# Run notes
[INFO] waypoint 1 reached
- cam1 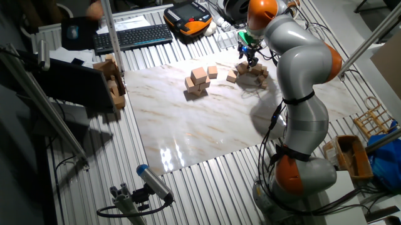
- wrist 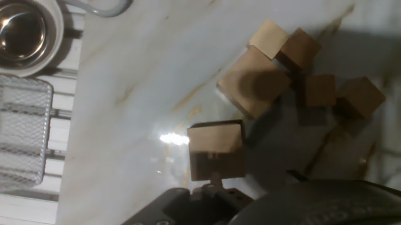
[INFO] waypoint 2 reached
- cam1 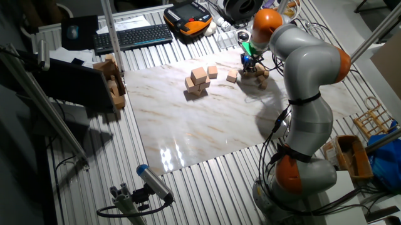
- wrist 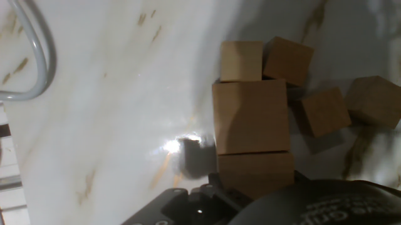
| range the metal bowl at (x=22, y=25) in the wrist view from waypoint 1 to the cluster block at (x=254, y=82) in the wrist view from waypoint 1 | 10 in |
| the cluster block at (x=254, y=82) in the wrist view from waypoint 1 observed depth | 10 in |
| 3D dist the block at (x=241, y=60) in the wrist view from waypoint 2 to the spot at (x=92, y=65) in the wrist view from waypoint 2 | 5 in |
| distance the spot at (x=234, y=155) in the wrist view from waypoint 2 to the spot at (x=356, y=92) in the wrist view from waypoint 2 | 4 in |
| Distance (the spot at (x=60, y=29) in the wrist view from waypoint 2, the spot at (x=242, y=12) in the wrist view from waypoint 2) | 6 in |
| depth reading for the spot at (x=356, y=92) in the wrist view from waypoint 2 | 9 in |
